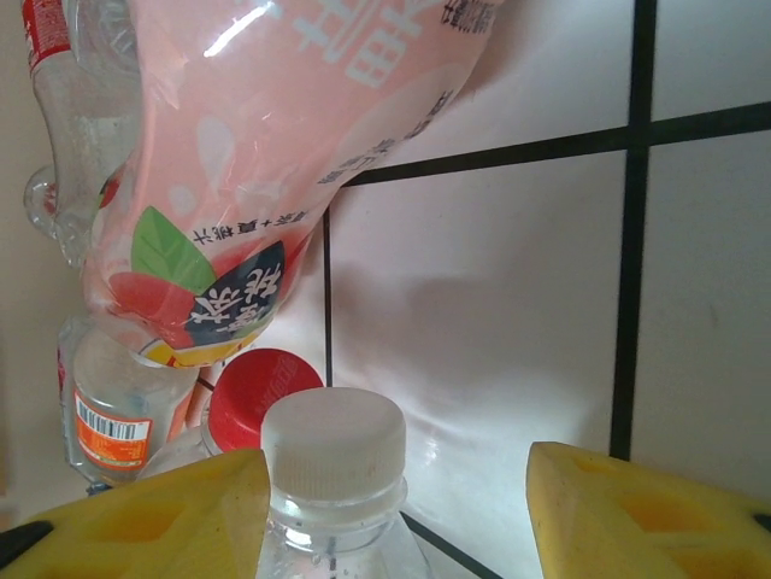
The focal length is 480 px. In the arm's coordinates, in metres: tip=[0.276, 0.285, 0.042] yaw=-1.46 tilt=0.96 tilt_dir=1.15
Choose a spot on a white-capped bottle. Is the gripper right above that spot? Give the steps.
White-capped bottle: pixel (334, 446)
Where the gripper would land: (395, 470)
Gap right in the picture: about -0.008 m
Gap up in the picture: about 0.005 m
Picture right, in the arm's axes = (cos(yaw), sin(yaw)) = (cos(-1.46), sin(-1.46)) = (0.111, -0.994)
Picture up, in the arm's axes = (-sin(yaw), cos(yaw)) = (0.994, 0.111)
Move = gap right * picture right + gap up * picture up = -0.008 * (0.111, -0.994) + 0.005 * (0.994, 0.111) = (0.004, 0.009) m
New position = tip + move = (0.276, 0.285) + (0.004, 0.009) = (0.280, 0.294) m
Length of the move = sqrt(0.004^2 + 0.009^2) = 0.010 m
Lined up (within 0.02 m)? 0.010 < 0.02, so yes
